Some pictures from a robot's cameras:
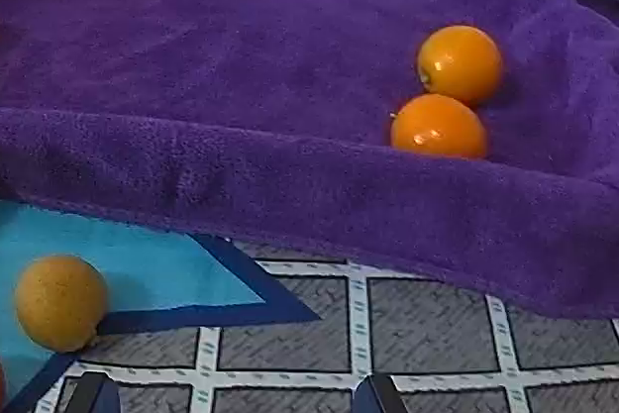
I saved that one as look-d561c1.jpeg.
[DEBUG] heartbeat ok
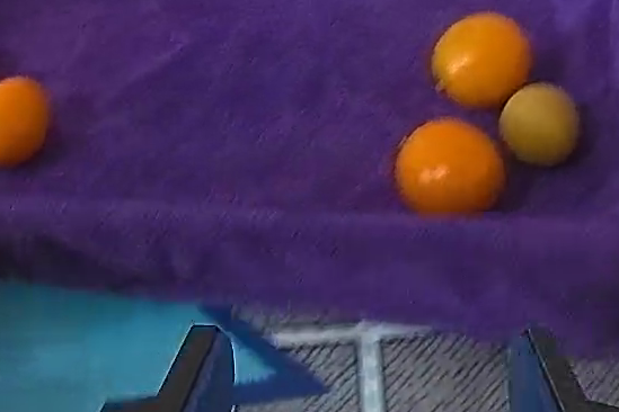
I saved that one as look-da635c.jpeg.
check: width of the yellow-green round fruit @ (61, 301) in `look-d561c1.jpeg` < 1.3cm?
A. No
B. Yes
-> A
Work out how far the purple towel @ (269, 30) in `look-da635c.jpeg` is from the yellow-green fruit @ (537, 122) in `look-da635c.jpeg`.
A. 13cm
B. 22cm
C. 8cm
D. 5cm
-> A
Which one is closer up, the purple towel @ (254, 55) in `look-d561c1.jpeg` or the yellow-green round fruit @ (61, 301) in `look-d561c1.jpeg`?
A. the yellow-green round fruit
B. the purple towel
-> A
